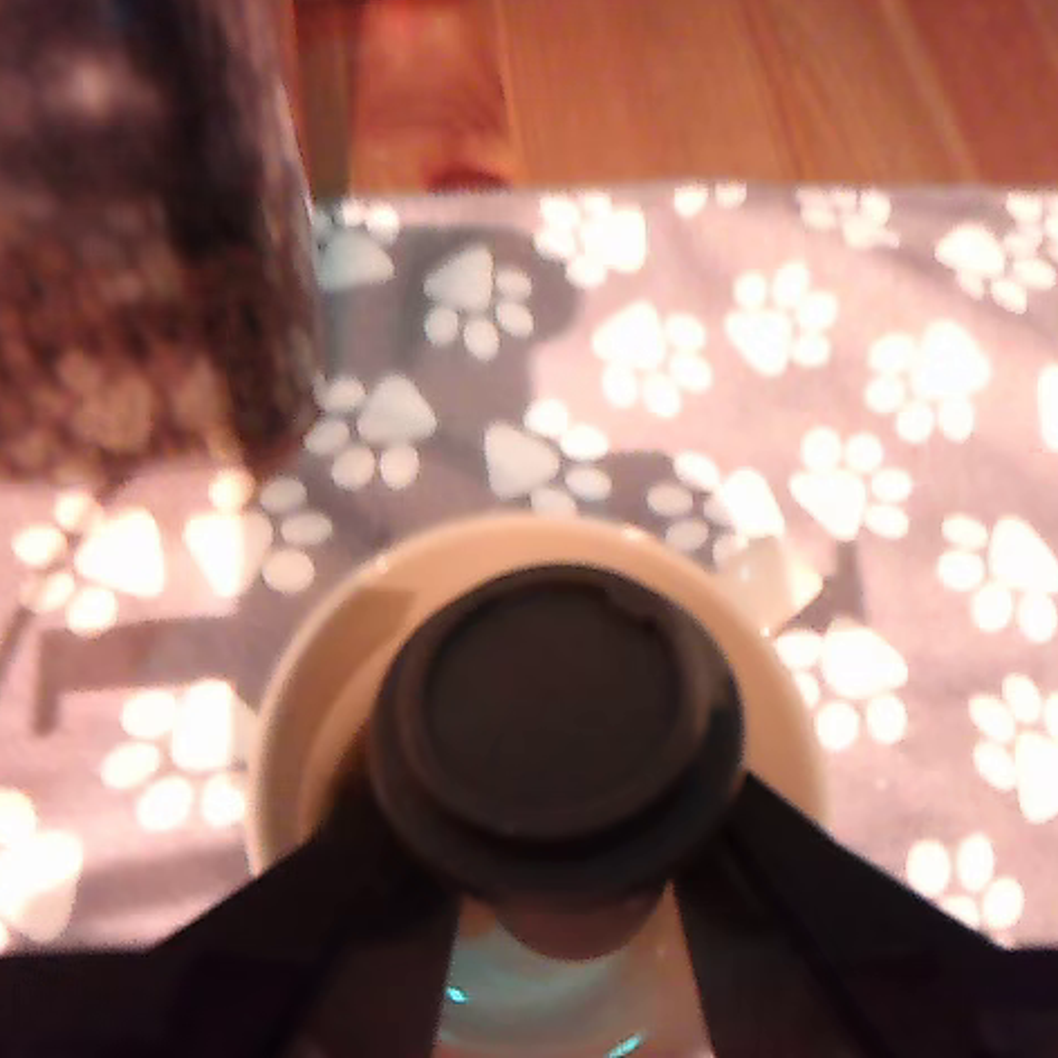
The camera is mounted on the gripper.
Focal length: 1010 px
**Question:** The dark coffee capsule — how wide is it in reality? Round it.
**Answer:** That'd be about 3 centimeters.

**Question:** Need the closer of the dark coffee capsule and the coffee cup to the camera.
**Answer:** Pretty sure it's the dark coffee capsule.

**Question:** Tell me how far into the scene the paw-print tablecloth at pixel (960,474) sits, measured from the camera. Round it.
**Answer:** Somewhere near 26 centimeters.

